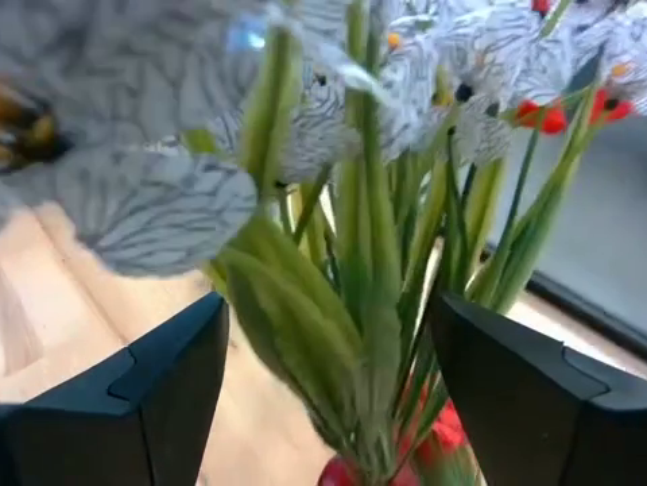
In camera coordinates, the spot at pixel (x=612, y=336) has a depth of 43.2 cm.
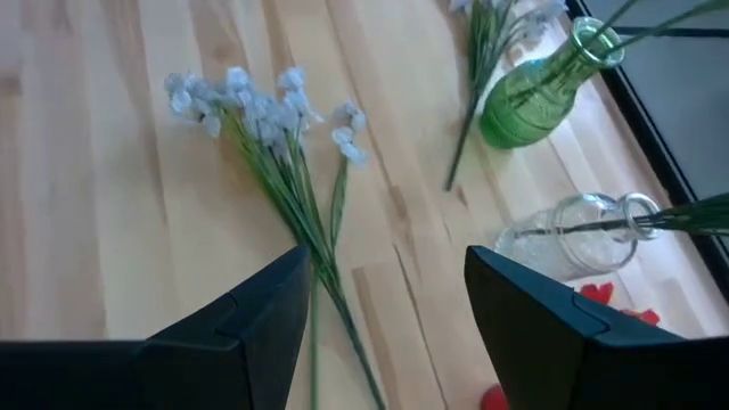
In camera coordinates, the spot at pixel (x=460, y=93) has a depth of 41.1 cm.
